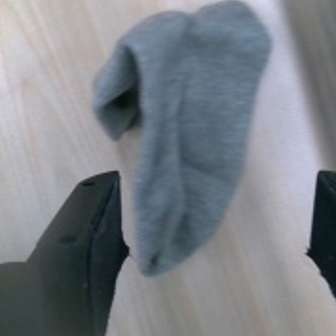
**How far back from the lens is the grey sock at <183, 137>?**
17.2 cm.

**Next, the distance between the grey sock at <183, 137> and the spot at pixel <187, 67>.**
2.8 cm.

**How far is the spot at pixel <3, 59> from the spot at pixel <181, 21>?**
8.5 cm.

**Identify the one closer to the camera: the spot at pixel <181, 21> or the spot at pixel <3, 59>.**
The spot at pixel <181, 21>.

